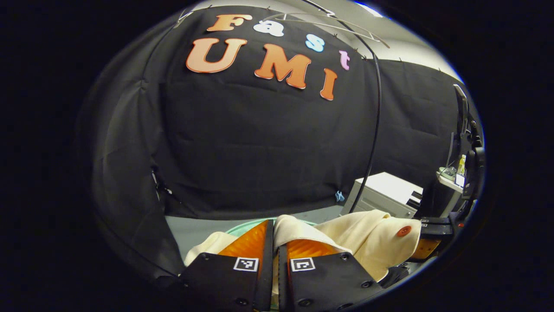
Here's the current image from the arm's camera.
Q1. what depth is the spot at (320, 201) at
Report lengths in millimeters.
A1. 1153

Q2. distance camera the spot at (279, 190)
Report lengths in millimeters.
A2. 923

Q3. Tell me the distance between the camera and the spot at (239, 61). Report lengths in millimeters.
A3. 568

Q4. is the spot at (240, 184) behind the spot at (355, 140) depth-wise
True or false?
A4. False

